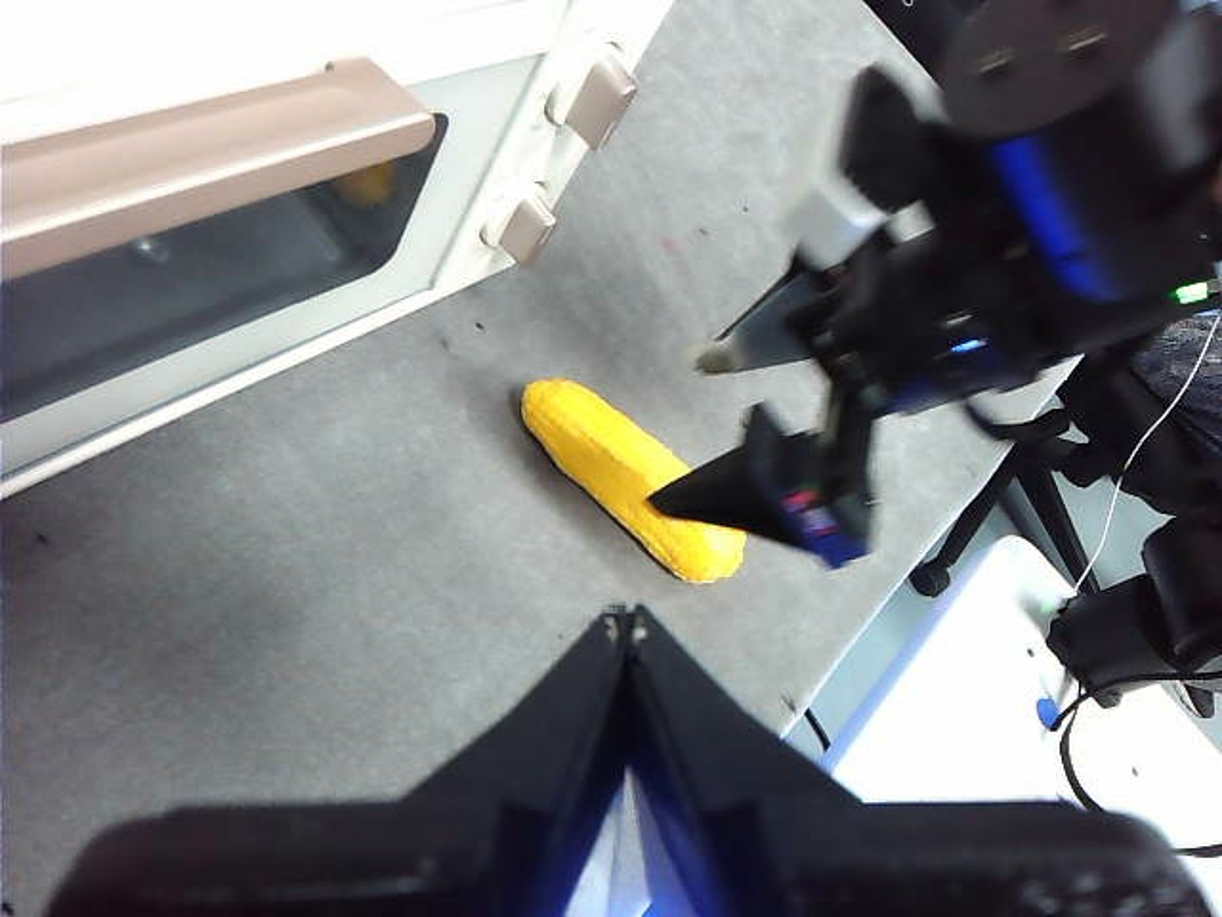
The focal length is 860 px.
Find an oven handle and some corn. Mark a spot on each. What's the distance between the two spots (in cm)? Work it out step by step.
Oven handle: pixel (191, 165), depth ≈ 18.5 cm
Corn: pixel (623, 476), depth ≈ 41.0 cm
Gap in the image plane ≈ 11.5 cm
Depth gap = 41.0 − 18.5 = 22.5 cm
Distance = √(gap in the image plane² + depth gap²) = √(11.5² + 22.5²) = 25.3 cm
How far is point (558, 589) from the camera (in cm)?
39.9
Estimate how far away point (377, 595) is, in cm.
35.8
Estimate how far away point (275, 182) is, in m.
0.202
